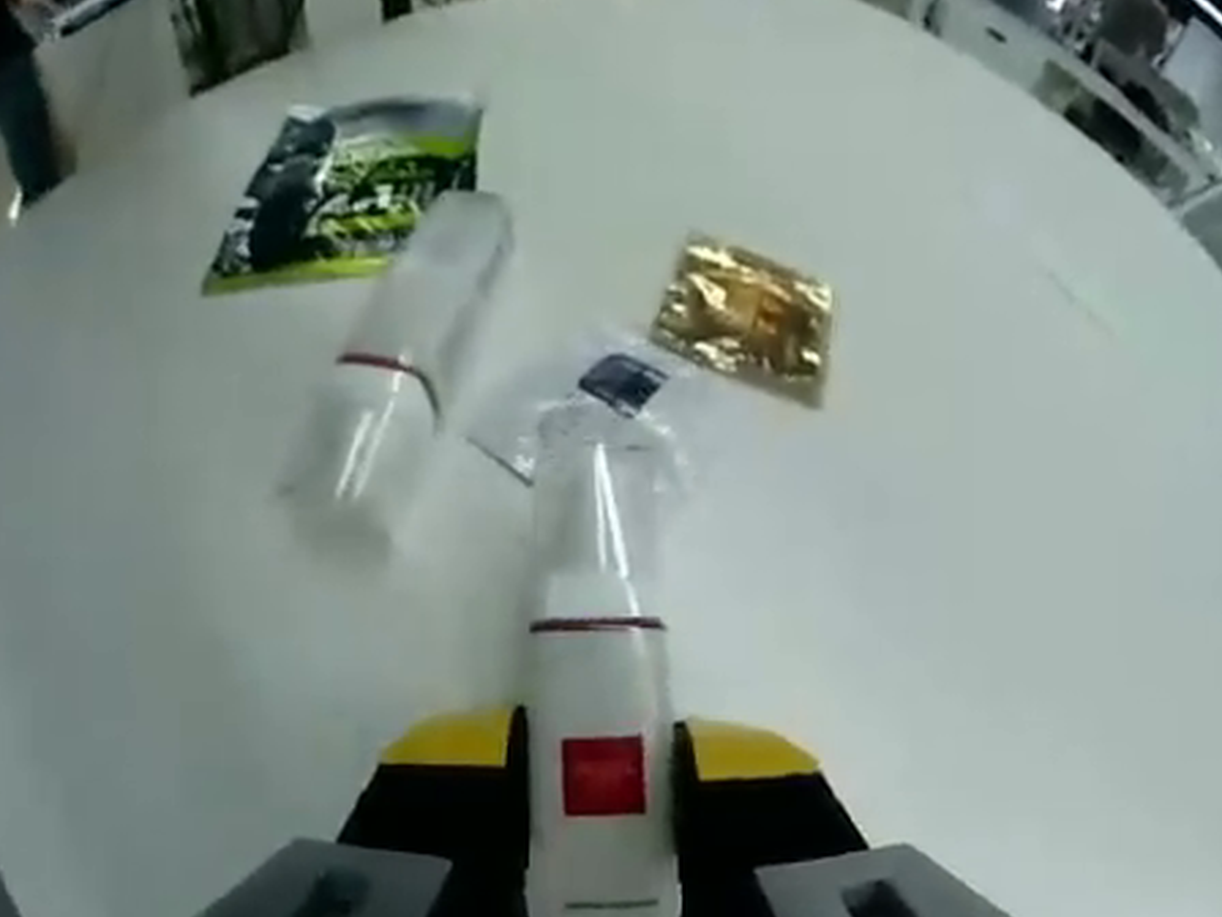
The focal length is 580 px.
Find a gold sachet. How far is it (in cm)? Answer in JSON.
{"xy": [743, 312], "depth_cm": 20.7}
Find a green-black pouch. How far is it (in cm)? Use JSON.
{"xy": [350, 186], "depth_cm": 22.5}
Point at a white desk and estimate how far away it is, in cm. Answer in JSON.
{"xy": [1054, 514], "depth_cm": 17.9}
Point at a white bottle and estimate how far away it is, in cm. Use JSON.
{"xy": [598, 705], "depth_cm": 10.2}
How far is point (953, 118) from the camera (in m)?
0.38
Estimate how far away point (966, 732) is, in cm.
13.6
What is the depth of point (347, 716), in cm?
12.6
